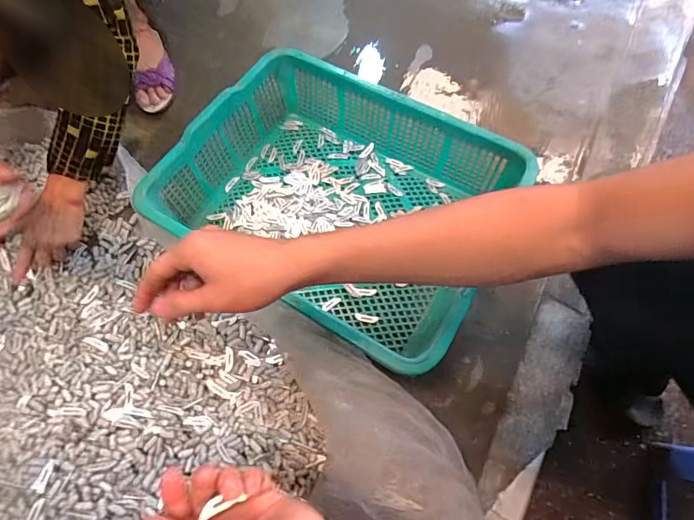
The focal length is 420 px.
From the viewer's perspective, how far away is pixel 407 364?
48.3 centimetres

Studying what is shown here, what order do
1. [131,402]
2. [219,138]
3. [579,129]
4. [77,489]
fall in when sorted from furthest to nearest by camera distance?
[579,129] > [219,138] > [131,402] > [77,489]

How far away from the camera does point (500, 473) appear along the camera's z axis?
1.758 feet

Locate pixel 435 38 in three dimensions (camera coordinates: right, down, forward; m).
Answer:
(0.225, -0.560, 1.055)

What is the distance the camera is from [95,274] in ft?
2.150

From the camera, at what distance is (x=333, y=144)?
2.485 feet

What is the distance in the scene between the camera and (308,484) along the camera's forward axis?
1.695ft

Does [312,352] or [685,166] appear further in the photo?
[312,352]

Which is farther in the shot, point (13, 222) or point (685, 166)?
point (13, 222)

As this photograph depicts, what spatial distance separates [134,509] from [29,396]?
0.660ft

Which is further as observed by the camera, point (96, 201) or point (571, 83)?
point (571, 83)

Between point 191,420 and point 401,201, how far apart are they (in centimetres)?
45.4

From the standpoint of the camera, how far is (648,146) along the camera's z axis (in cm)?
79.0

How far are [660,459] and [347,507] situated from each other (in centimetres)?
52.7

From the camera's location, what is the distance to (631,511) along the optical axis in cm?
62.5

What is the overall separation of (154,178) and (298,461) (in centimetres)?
44.0

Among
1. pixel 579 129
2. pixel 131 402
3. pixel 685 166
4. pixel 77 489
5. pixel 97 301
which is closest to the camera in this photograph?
pixel 685 166

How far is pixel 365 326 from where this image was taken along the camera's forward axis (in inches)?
24.33

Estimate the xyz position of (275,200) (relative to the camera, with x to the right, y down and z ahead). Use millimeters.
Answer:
(-119, -100, 692)

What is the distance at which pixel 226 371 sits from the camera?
0.583 m

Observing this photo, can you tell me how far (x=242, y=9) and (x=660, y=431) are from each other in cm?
115.6

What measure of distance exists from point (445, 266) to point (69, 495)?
48.7cm

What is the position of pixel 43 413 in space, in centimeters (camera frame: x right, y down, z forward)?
(-37.9, 19.2, 52.1)
